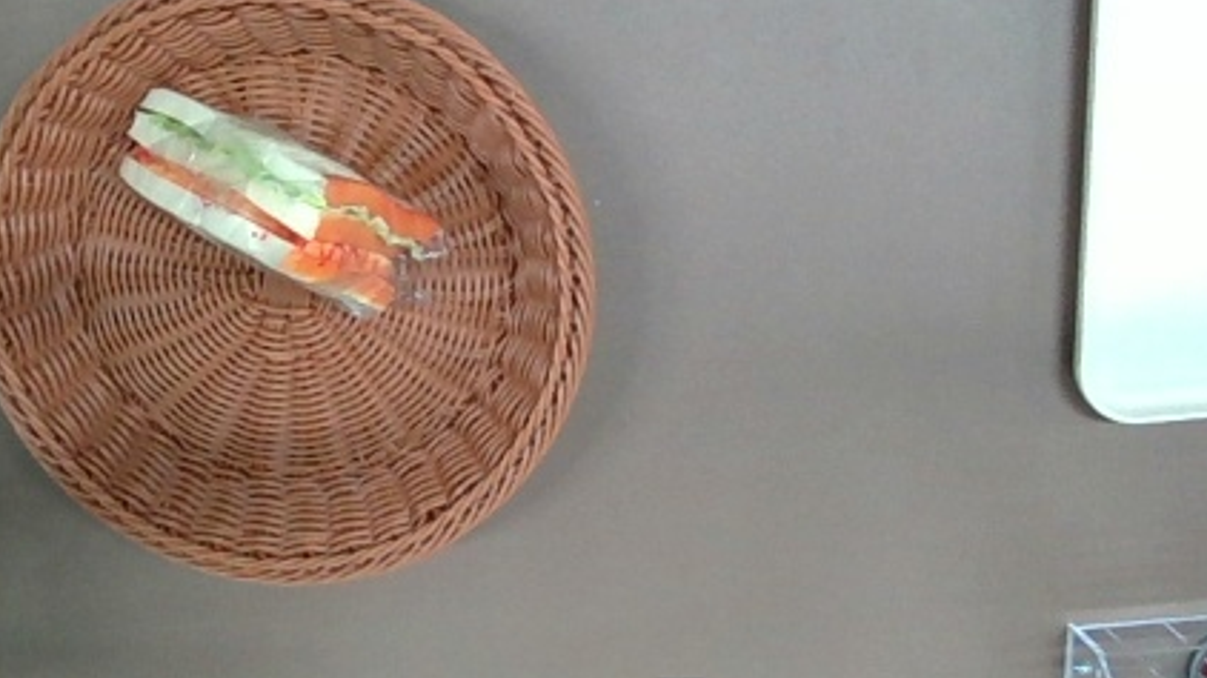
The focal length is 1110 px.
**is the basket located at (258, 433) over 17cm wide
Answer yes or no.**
Yes

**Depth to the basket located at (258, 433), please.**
581mm, roughly.

